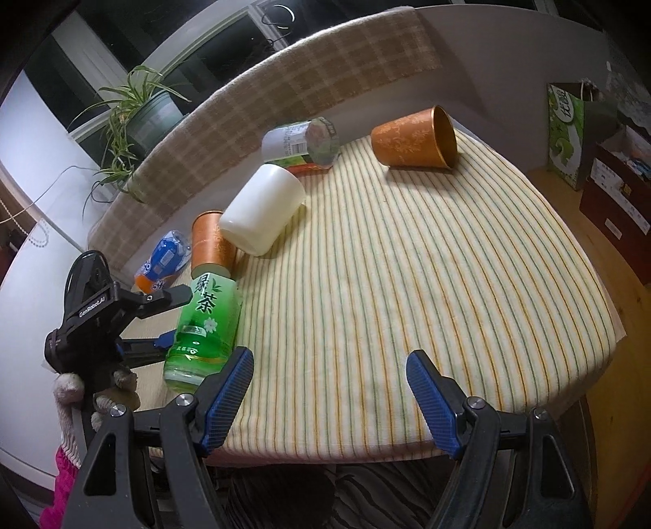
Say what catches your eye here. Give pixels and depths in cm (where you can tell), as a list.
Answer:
- plant (134, 110)
- striped cloth (407, 285): 18.7 cm
- checked backrest (284, 93): 30.5 cm
- green label (303, 140): 28.7 cm
- green bag (569, 121)

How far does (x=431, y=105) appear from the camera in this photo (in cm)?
33.1

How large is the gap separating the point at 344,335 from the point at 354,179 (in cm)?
20.2

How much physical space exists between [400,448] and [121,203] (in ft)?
2.051

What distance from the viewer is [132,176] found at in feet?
1.162

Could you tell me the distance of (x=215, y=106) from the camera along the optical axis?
29.8cm

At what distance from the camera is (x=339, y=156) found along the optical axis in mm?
349

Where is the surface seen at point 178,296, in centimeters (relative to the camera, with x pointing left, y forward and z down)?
(12.3, 18.1, 1.2)

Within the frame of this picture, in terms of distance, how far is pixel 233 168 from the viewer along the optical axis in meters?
0.398

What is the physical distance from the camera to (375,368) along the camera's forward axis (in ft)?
0.541

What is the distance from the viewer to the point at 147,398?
267 mm

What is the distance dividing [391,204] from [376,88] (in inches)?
9.56

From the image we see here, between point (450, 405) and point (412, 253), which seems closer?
point (450, 405)

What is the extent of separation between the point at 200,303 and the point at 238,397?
15.3cm

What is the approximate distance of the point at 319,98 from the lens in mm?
319

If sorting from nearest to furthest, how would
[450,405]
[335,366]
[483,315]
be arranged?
[450,405]
[483,315]
[335,366]

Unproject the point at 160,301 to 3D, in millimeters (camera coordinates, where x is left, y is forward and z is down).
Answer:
(132, 168, 15)

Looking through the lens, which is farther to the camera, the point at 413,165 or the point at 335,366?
the point at 413,165
